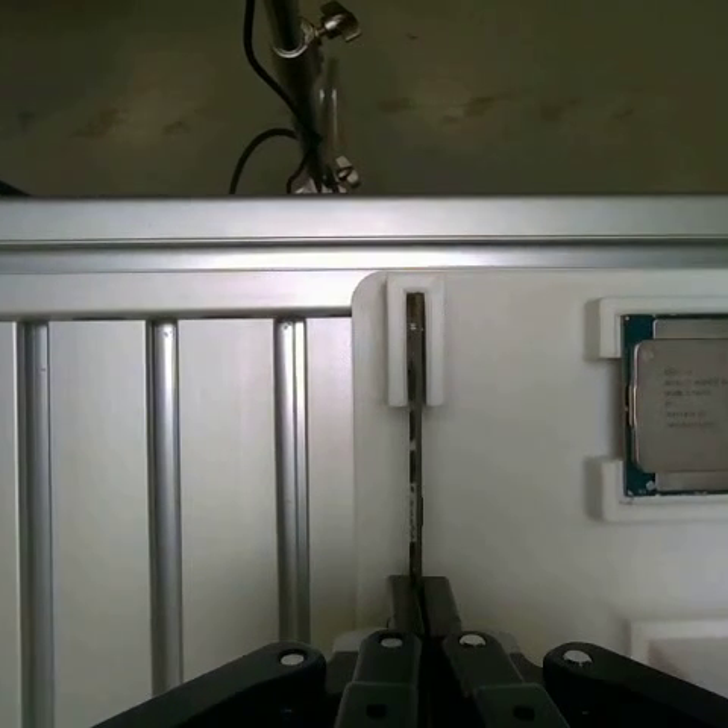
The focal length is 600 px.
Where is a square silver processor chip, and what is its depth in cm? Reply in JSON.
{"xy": [704, 410], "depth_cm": 16.8}
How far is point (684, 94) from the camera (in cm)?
109.1
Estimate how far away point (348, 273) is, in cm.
18.6
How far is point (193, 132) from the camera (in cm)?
105.4
